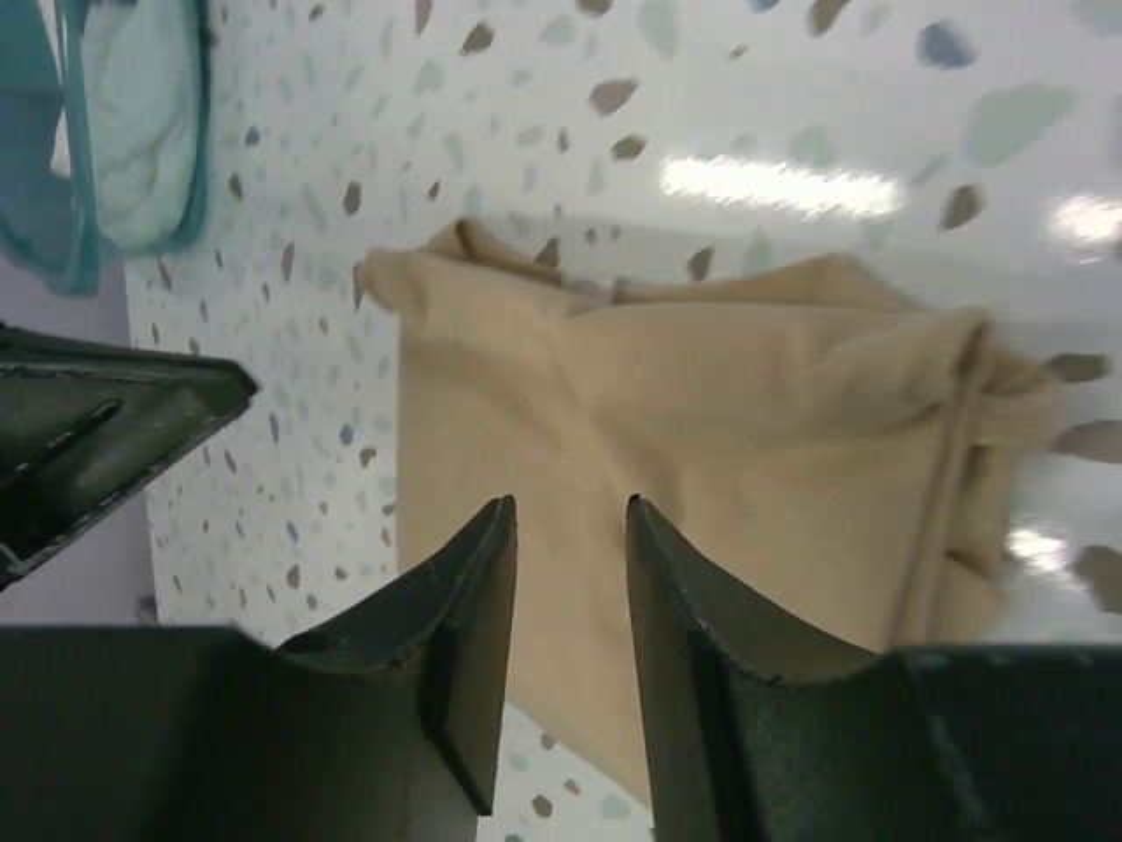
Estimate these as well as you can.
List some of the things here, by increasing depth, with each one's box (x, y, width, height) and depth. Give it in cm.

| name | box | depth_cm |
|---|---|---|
| beige cloth | [356, 223, 703, 580] | 19.6 |
| white cloth | [81, 0, 121, 249] | 45.3 |

